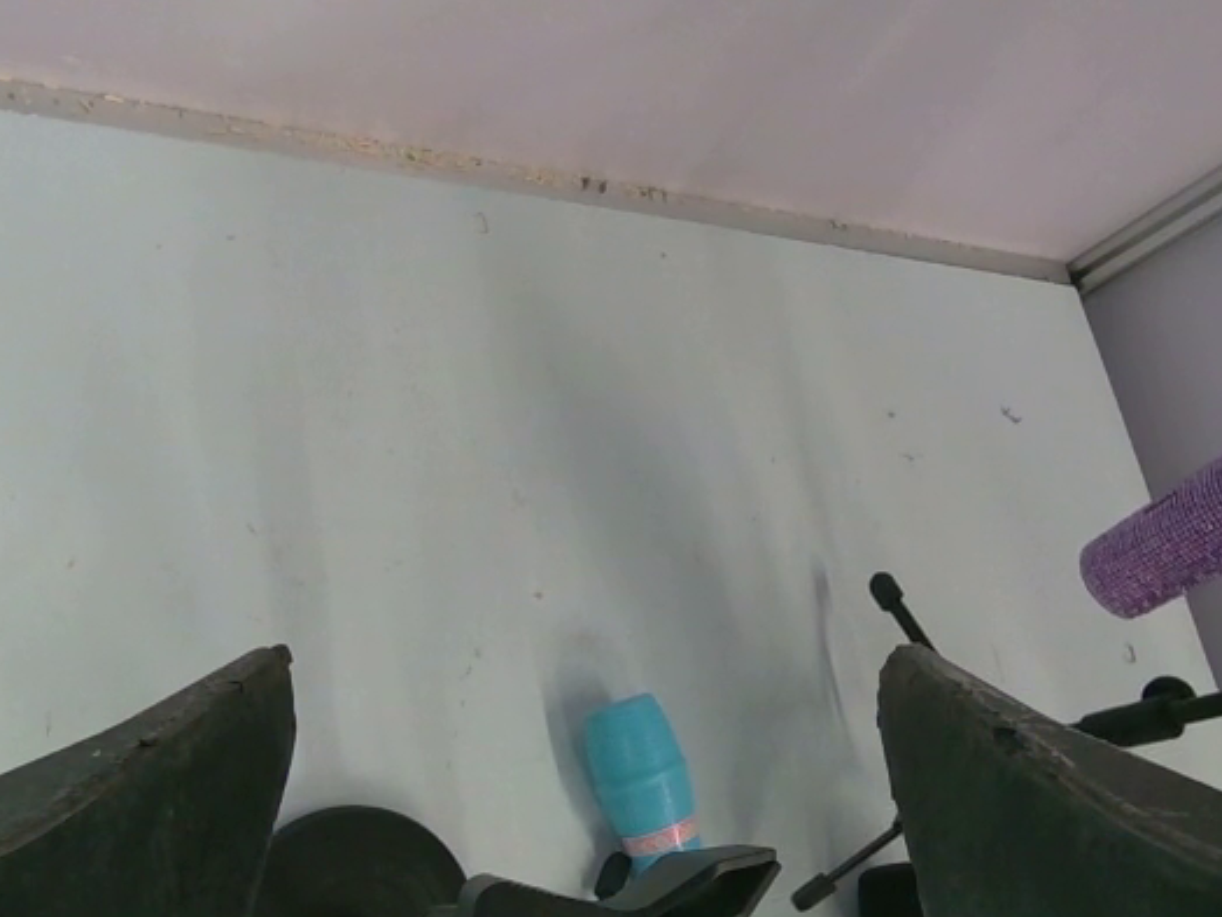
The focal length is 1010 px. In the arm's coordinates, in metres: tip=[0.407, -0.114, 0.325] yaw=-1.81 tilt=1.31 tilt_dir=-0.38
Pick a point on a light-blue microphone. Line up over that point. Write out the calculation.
Light-blue microphone: pixel (640, 773)
Spot straight below the gripper: (234, 857)
Gap right in the picture: about 0.170 m
Gap up in the picture: about 0.041 m
Picture right, in the arm's axes = (cos(yaw), sin(yaw)) = (cos(-1.81), sin(-1.81)) = (-0.237, -0.972)
Picture up, in the arm's axes = (-sin(yaw), cos(yaw)) = (0.972, -0.237)
Move = gap right * picture right + gap up * picture up = 0.170 * (-0.237, -0.972) + 0.041 * (0.972, -0.237) = (0.000, -0.175) m
Goal = tip + move = (0.407, -0.114) + (0.000, -0.175) = (0.407, -0.289) m
Distance to move = sqrt(0.000^2 + (-0.175)^2) = 0.175 m
Lined up before the move (within 0.02 m)? 0.175 >= 0.02, so no
